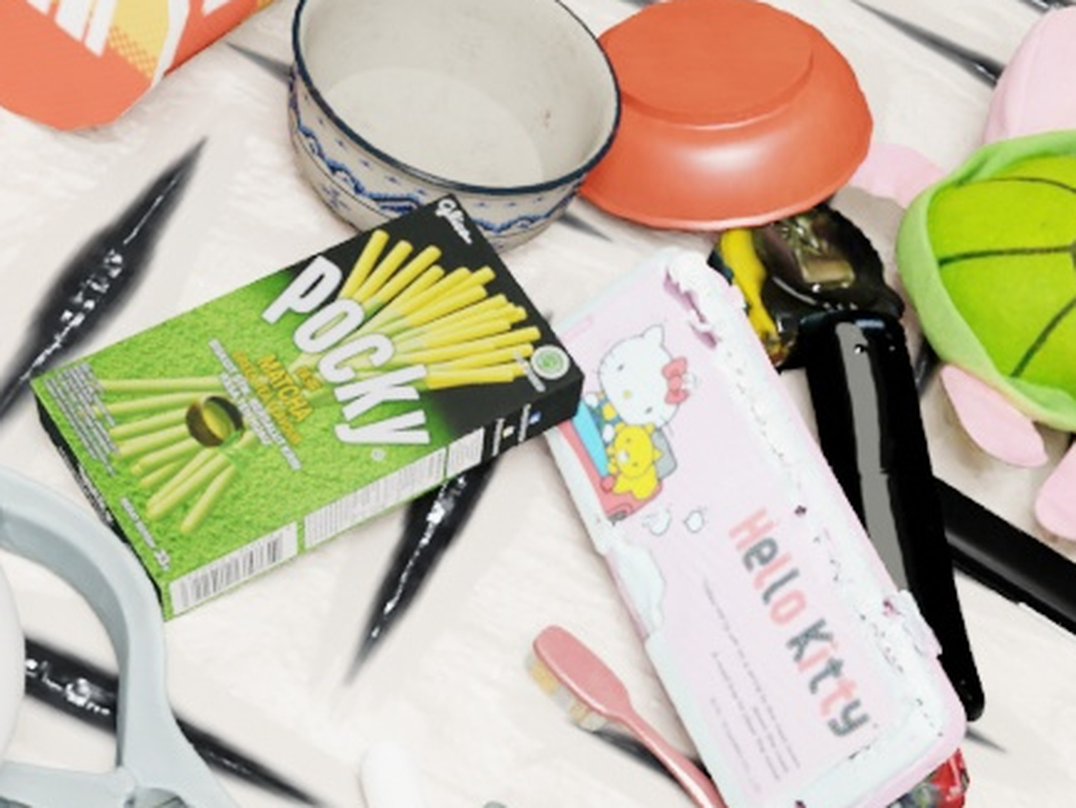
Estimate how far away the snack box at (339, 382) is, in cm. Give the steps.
Edge pixels: (91, 508), (525, 291)
True size: about 15.1 cm
Size in the image = sqrt((525 - 91)^2 + (508 - 291)^2) = 485 px
Focal length: about 2270 px
Depth = focal length * true size / size in the image = 2270 * 15.1 / 485 = 70.7 cm
